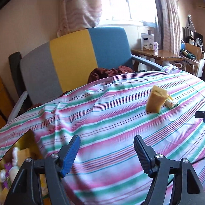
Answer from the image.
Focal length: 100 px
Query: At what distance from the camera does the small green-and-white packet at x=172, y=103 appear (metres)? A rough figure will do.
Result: 0.27
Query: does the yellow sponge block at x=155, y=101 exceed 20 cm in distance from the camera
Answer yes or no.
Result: yes
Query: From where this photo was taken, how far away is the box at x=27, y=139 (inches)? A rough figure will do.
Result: 9
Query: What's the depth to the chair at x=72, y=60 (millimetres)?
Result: 779
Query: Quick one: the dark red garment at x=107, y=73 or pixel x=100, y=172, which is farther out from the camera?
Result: dark red garment at x=107, y=73
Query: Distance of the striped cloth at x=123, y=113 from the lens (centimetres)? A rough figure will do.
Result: 30
